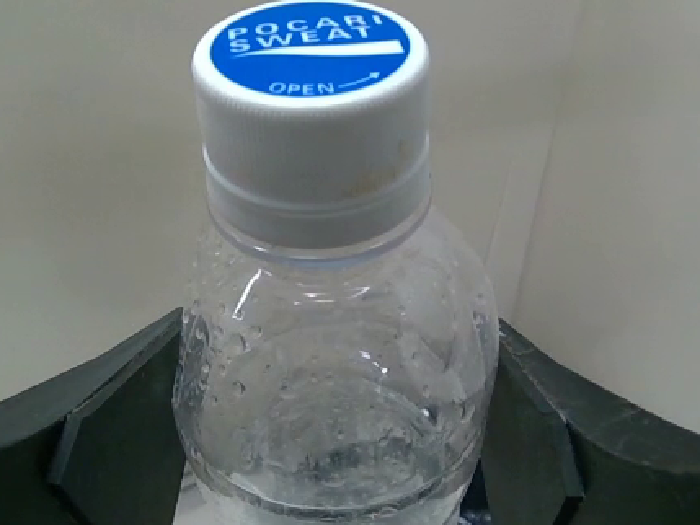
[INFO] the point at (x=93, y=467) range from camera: 9.0cm.
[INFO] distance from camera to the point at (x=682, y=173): 56.8cm.
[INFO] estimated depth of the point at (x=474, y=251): 72.6cm.
